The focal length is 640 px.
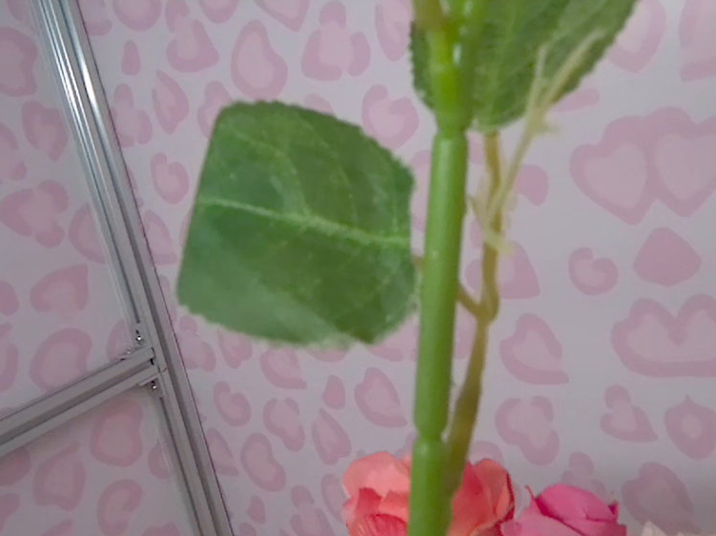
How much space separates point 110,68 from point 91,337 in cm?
29.3

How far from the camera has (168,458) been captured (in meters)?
0.841

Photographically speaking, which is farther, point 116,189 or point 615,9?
point 116,189

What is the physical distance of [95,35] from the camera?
759mm

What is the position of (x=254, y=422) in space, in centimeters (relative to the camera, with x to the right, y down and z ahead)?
(-12.0, 17.1, 78.8)

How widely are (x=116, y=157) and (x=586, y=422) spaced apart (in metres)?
0.591

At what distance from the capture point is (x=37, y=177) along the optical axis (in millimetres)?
741

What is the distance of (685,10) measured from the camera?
42.6 centimetres

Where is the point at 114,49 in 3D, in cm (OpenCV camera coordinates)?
(-27.3, -23.5, 74.9)

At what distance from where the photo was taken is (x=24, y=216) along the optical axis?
28.66 inches

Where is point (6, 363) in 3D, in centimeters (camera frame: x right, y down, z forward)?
(-36.1, 9.1, 70.7)

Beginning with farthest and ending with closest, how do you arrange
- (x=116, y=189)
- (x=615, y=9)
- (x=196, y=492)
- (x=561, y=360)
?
(x=196, y=492)
(x=116, y=189)
(x=561, y=360)
(x=615, y=9)

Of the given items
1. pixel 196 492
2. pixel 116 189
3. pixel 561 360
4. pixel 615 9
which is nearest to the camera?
pixel 615 9

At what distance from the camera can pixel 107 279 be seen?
0.797 meters

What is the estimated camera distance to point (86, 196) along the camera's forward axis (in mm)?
783

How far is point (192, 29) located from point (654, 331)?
53.2 cm

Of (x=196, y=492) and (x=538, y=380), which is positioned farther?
(x=196, y=492)

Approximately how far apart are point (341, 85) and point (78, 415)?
1.428 feet

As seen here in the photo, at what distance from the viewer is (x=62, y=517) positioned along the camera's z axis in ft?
2.424

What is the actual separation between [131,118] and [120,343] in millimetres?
252

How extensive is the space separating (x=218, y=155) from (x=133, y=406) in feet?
2.588

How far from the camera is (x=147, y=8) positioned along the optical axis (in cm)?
70.8

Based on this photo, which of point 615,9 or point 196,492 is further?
point 196,492
